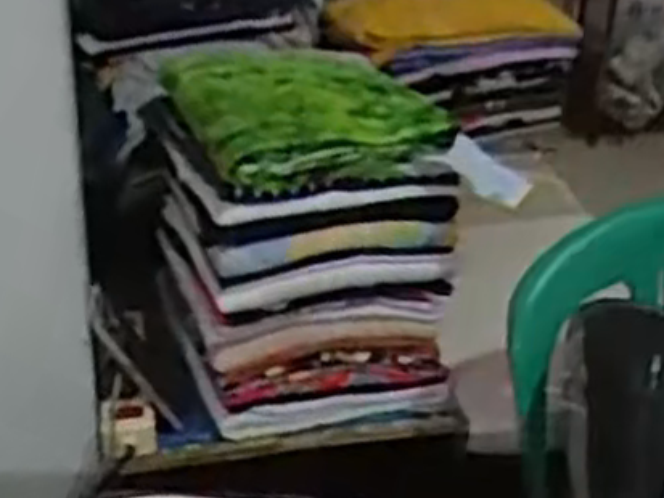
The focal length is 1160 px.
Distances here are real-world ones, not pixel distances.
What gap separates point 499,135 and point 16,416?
863 mm

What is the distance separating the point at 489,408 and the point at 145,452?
0.393m

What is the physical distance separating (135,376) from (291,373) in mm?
160

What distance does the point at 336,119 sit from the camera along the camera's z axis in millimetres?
1128

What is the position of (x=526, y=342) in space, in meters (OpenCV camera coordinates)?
(0.198, 0.096, 1.192)

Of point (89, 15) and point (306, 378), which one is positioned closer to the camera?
point (306, 378)

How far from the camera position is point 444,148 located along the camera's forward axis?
45.54 inches

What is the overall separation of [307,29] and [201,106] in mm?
627

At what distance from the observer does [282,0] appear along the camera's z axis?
5.993 ft

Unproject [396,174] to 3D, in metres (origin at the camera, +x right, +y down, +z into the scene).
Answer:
(0.063, -0.073, 1.147)

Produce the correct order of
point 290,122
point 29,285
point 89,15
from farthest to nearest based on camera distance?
point 89,15
point 29,285
point 290,122

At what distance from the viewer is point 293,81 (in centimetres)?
122.0

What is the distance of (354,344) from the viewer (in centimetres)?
121.0

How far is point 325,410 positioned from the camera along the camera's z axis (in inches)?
48.31

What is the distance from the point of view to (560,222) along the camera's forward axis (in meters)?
1.656

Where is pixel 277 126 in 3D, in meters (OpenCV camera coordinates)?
(-0.051, -0.115, 1.091)

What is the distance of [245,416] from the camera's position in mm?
1201

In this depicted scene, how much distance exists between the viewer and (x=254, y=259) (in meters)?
1.132

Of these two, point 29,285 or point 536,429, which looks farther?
point 29,285

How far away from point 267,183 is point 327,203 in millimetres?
66

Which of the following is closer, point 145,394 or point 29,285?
point 145,394

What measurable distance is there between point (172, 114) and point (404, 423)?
16.16 inches

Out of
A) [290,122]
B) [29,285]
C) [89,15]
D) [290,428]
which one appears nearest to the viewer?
[290,122]
